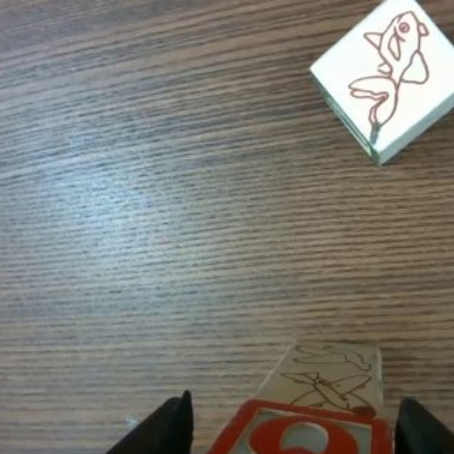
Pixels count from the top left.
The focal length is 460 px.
the red fish drawing near (402,69) left or right of hand: right
Cam-frame fingertip up/down to face the red fish drawing near (402,69): up
